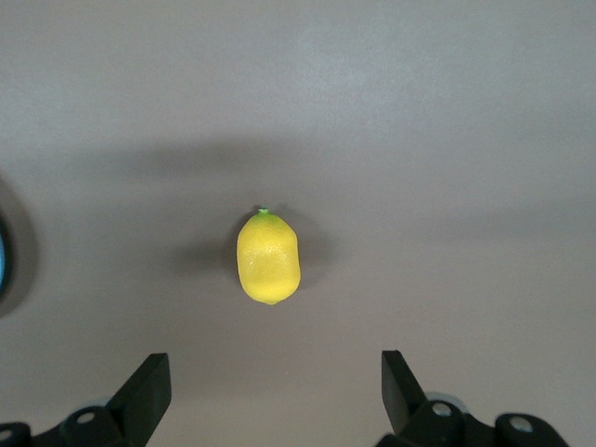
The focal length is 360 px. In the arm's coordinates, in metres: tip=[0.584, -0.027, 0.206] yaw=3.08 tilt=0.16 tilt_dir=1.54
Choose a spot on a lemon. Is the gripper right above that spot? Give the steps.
Lemon: at (267, 242)
Spot straight below the gripper: (285, 242)
Offset right in the image ≈ -0.015 m
Offset up in the image ≈ 0.001 m
Image right, in the arm's axes = (cos(yaw), sin(yaw)) = (cos(3.08), sin(3.08)) = (-0.998, 0.062)
Image up, in the arm's axes = (-sin(yaw), cos(yaw)) = (-0.062, -0.998)
Move = offset right × image right + offset up × image up = -0.015 × (-0.998, 0.062) + 0.001 × (-0.062, -0.998) = (0.015, -0.002) m
New position = tip + move = (0.584, -0.027) + (0.015, -0.002) = (0.599, -0.029) m
Length of the move = √(0.015² + (-0.002)²) = 0.015 m
Lined up (within 0.02 m)? 0.015 < 0.02, so yes
